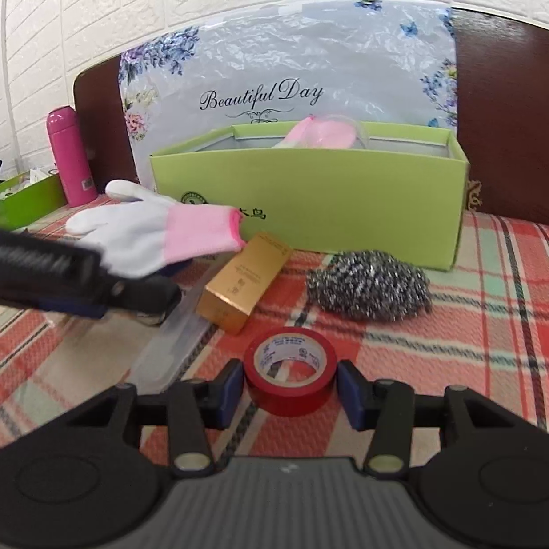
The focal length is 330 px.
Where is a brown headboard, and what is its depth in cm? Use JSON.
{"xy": [535, 94], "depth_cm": 24.0}
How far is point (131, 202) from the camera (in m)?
0.260
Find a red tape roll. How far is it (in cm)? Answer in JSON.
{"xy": [281, 398], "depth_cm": 12.2}
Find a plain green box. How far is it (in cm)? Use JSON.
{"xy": [394, 196], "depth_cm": 22.0}
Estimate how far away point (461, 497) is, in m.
0.043
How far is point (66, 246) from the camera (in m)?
0.101
